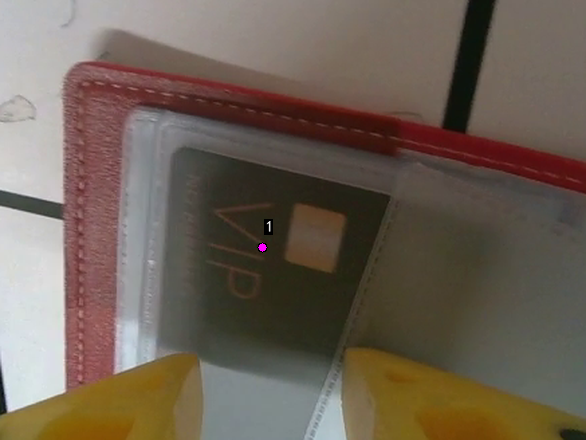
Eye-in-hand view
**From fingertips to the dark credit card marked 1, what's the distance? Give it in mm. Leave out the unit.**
24

